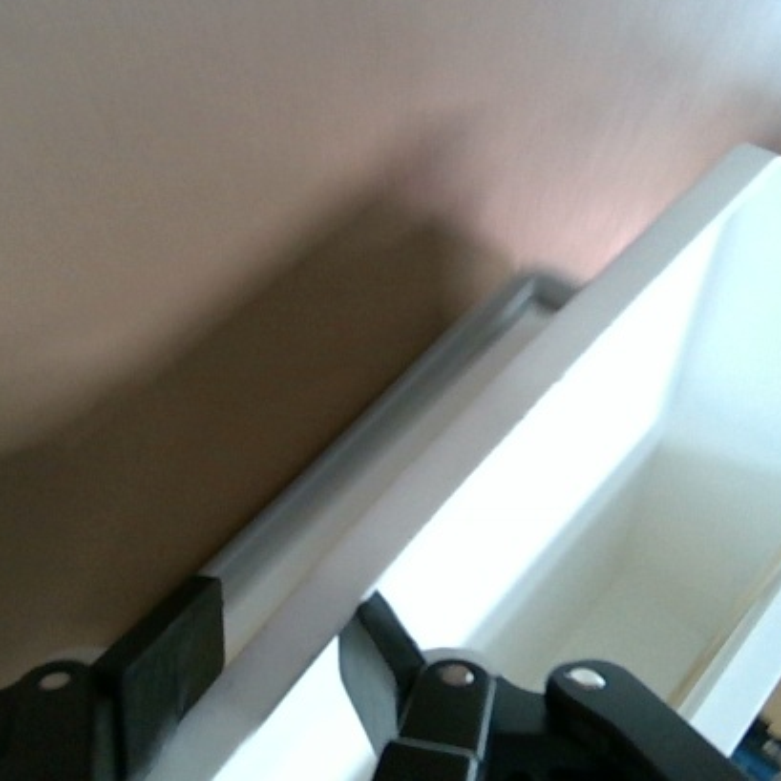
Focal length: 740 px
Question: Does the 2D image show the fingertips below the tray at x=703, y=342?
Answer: Yes.

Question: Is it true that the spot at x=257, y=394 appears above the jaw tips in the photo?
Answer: Yes.

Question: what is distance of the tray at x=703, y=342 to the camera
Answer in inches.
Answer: Its depth is about 10.6 inches.

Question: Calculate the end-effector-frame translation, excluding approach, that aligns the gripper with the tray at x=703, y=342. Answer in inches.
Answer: 5.8 inches to the right and 1.9 inches up, roughly.

